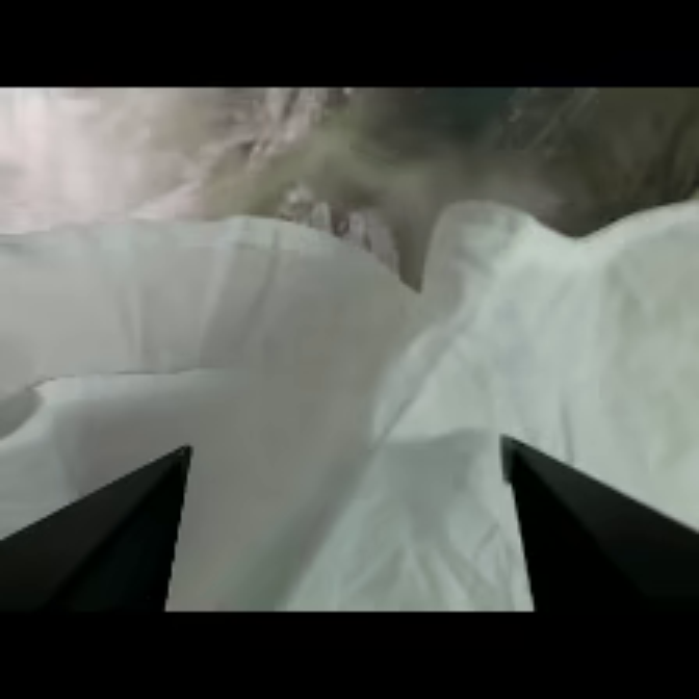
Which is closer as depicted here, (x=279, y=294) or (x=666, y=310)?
(x=279, y=294)

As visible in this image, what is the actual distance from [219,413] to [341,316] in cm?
4.9

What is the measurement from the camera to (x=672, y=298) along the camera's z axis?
31.4 cm

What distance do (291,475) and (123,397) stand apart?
66 millimetres

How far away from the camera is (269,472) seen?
0.249 m

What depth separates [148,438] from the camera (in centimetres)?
22.5

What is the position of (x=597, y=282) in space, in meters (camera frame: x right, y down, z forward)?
(0.104, -0.030, 0.288)

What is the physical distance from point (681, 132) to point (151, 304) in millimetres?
199

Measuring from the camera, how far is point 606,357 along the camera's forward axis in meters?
0.309

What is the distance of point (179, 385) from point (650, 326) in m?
0.203

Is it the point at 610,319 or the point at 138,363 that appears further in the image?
the point at 610,319

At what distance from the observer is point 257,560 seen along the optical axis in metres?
0.254

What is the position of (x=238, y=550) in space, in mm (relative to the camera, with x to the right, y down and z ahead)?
(-29, 64, 253)

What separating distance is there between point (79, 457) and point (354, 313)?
9.3 cm

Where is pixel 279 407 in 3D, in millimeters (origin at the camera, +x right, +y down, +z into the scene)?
(-15, 15, 242)

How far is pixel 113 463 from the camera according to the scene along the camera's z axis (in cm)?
22.4

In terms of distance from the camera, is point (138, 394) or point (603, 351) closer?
point (138, 394)

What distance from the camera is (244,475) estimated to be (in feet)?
0.807

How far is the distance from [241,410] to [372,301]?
54 millimetres

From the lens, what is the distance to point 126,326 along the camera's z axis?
205 mm

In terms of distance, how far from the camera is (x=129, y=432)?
0.725ft
